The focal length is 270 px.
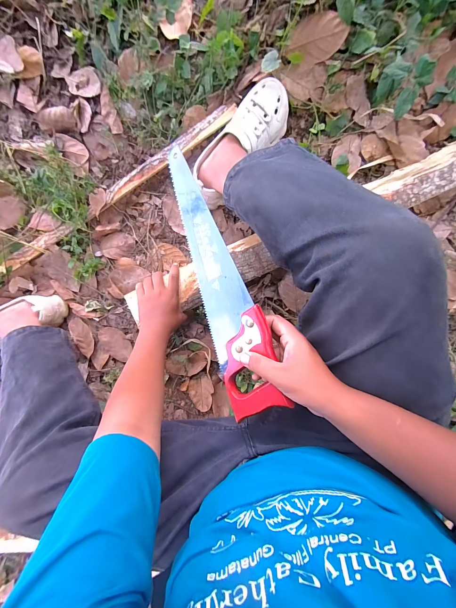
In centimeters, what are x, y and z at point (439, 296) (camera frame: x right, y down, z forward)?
(22.0, -0.8, 28.0)

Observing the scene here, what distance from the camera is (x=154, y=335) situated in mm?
511

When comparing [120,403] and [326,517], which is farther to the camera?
[120,403]

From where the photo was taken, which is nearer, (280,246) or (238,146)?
(280,246)

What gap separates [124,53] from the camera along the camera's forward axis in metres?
0.596

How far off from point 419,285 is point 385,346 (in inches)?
2.88

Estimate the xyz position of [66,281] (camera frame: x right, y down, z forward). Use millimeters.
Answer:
(-413, -57, 688)

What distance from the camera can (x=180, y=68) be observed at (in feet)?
1.862

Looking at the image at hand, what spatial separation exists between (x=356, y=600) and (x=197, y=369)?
54.8 cm

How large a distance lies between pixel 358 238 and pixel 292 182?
0.514 feet

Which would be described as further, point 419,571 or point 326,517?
point 326,517

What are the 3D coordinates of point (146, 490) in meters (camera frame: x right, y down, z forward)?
(-0.087, 0.200, 0.290)

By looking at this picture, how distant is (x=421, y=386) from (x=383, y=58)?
0.619 meters

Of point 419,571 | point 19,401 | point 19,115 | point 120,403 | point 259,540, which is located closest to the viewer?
point 419,571

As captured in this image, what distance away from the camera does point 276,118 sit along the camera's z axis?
559 mm

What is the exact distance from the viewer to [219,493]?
0.348 meters

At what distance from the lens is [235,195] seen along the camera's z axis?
1.605 ft

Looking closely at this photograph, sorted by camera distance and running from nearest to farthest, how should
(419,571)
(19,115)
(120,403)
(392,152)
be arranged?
(419,571)
(120,403)
(392,152)
(19,115)

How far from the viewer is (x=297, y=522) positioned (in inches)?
10.40

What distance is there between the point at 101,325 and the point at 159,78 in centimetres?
58.1

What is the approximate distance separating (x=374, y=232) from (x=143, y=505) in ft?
1.228

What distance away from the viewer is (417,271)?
0.879 feet

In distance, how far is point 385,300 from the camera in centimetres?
28.3
